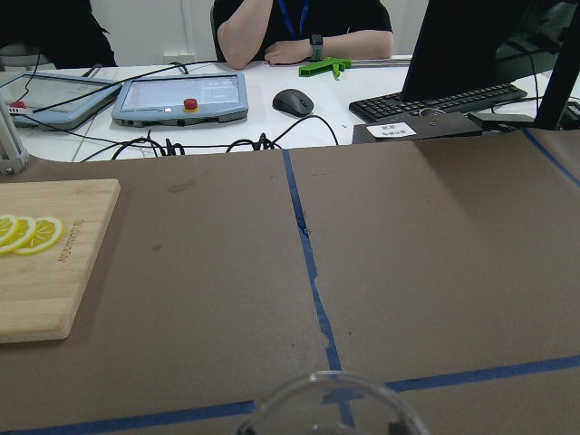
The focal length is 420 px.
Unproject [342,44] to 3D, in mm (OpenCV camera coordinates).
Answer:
(146, -490, 1199)

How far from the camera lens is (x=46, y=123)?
2.869ft

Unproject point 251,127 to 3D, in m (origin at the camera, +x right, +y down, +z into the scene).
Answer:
(-0.087, -0.195, 0.920)

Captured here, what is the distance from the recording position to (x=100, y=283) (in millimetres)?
438

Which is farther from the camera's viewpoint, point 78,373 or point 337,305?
point 337,305

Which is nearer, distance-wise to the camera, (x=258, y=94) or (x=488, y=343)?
(x=488, y=343)

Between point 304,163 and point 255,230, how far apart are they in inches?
6.41

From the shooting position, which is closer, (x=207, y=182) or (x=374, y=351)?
(x=374, y=351)

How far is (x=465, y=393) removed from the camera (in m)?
0.35

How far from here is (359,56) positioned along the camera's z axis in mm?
1217

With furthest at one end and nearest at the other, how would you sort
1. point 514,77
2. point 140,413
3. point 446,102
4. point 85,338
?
1. point 446,102
2. point 514,77
3. point 85,338
4. point 140,413

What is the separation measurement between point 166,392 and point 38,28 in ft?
4.67

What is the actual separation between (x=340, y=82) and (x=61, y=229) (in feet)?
2.75

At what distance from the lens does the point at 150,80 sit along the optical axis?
1043 millimetres

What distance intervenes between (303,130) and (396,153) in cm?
31.2

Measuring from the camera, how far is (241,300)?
422 mm

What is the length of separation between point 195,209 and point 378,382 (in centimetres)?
30.4

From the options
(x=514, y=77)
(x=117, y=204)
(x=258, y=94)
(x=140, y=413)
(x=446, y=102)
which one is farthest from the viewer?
(x=258, y=94)

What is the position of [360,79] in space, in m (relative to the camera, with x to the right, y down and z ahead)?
(0.188, -0.371, 1.137)

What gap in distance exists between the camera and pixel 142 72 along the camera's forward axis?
1.14 m

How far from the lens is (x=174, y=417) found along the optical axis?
331 millimetres

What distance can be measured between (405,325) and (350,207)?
18.4 centimetres

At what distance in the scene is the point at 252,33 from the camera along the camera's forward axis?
44.66 inches
